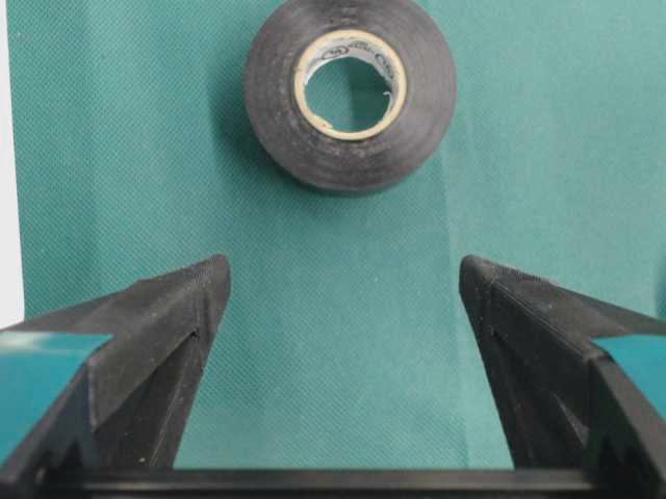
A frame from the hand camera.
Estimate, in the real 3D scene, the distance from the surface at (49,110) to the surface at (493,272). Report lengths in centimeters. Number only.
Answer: 16.6
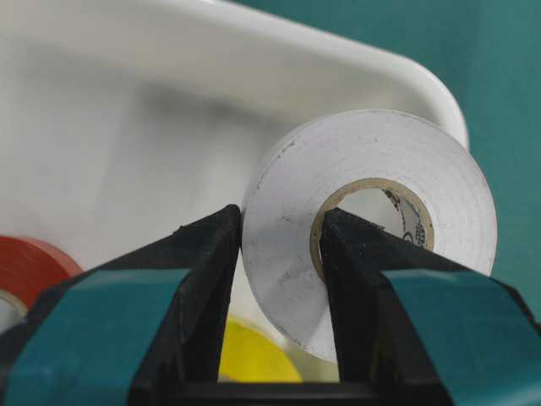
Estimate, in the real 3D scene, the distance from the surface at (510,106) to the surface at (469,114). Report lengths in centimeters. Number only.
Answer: 1.9
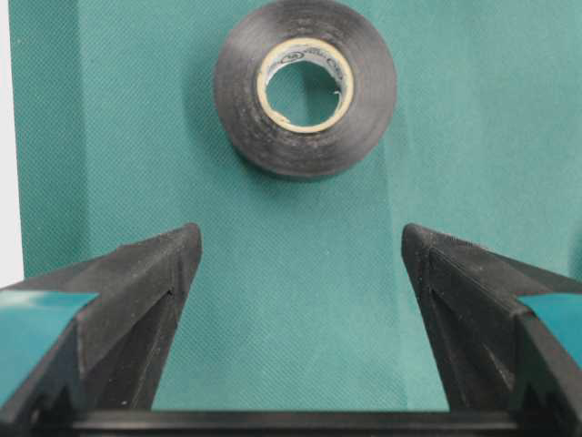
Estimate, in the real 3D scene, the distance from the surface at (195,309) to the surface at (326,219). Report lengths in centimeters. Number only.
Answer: 6.3
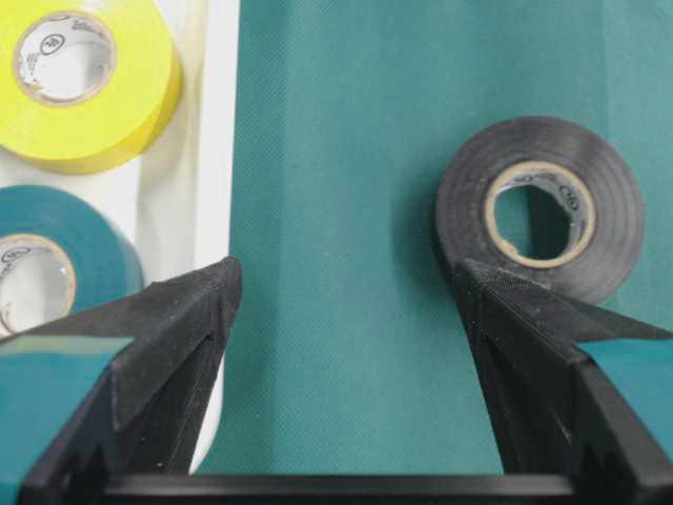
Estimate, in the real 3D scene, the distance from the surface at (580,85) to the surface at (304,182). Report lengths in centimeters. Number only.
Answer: 11.2
